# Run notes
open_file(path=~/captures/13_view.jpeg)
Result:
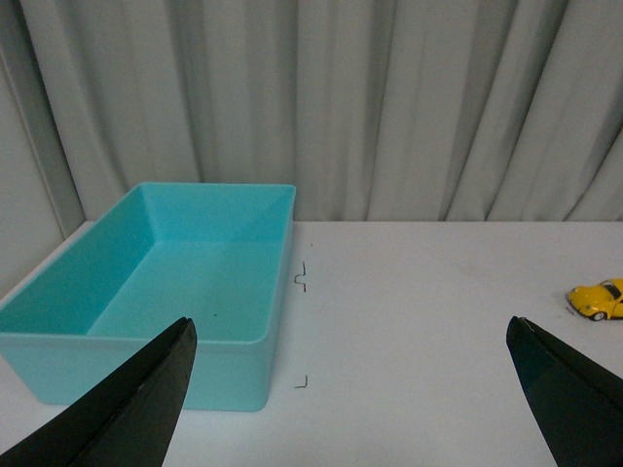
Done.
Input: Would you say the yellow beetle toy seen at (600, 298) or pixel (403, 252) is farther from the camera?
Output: Pixel (403, 252)
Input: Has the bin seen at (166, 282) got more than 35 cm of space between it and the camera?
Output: Yes
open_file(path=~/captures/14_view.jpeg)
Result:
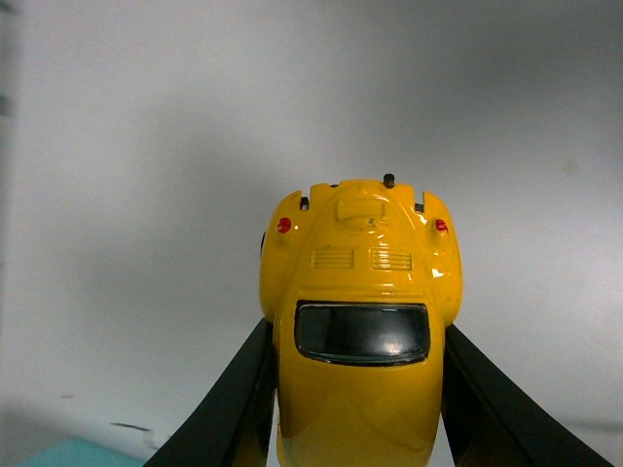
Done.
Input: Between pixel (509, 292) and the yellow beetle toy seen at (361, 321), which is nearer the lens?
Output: The yellow beetle toy seen at (361, 321)
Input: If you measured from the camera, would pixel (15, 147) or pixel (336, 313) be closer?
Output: Pixel (336, 313)
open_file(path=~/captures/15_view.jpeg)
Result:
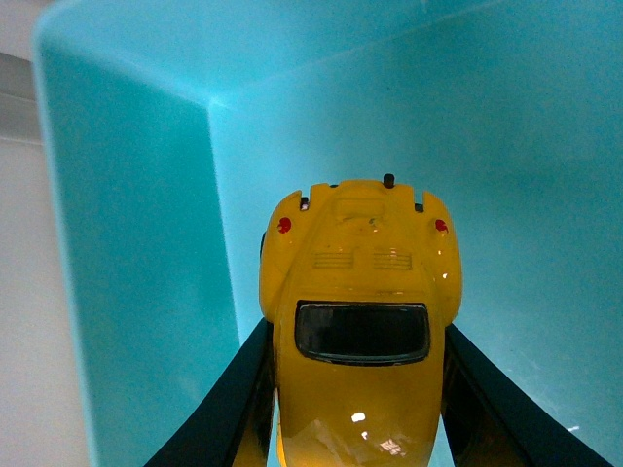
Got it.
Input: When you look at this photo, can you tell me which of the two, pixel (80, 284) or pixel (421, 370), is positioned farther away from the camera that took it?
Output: Pixel (80, 284)
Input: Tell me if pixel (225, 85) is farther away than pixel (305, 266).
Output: Yes
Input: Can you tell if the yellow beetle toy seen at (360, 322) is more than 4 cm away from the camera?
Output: Yes
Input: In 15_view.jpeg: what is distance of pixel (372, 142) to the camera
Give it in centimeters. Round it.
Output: Around 21 cm
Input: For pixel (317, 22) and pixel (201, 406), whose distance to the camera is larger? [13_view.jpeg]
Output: Pixel (317, 22)
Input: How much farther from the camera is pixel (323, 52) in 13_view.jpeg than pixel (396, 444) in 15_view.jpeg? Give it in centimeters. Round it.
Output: 43 cm
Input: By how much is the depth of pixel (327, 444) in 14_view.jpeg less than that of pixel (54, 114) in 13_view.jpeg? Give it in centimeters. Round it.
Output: 48 cm
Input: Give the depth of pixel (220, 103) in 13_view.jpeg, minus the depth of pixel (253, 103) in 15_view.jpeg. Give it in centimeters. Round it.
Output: 30 cm
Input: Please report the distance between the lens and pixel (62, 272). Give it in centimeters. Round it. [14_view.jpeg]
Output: Around 33 cm
